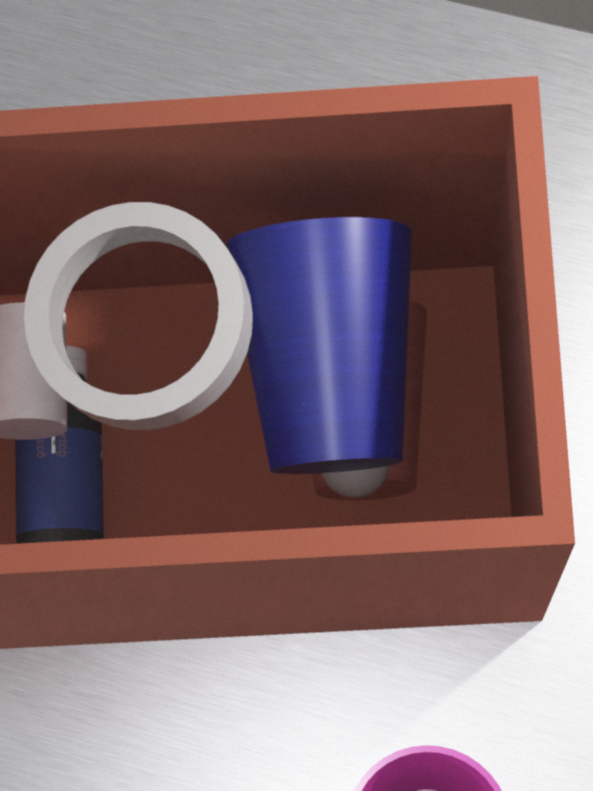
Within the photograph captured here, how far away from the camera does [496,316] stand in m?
1.031

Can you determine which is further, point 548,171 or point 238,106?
point 548,171

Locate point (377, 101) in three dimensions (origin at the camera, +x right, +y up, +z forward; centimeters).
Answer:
(3.4, 12.4, 83.2)

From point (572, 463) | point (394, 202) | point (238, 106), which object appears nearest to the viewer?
point (238, 106)

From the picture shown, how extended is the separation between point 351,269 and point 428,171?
70 mm

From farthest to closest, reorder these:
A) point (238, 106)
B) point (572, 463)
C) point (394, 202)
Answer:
1. point (572, 463)
2. point (394, 202)
3. point (238, 106)

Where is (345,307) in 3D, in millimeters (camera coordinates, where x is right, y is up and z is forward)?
(21, 39, 862)

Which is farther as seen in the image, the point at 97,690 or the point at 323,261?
the point at 97,690

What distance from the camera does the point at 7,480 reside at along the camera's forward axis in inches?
40.35

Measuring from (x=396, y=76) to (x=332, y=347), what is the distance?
0.264 meters

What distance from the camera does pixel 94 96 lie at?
107.9 cm

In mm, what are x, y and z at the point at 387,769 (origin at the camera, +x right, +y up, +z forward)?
(41, -169, 893)

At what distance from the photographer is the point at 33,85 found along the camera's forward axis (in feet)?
3.554

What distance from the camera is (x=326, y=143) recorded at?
0.862 meters

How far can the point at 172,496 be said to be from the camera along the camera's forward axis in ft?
3.338

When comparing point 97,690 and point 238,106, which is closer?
point 238,106

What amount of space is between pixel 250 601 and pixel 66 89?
0.341m

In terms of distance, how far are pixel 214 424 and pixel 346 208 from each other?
0.489 feet

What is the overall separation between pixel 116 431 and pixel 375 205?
19.2cm

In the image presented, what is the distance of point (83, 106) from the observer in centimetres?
84.0

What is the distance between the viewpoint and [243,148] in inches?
34.02

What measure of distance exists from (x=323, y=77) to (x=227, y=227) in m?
0.152

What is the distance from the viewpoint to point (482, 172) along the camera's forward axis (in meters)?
0.905
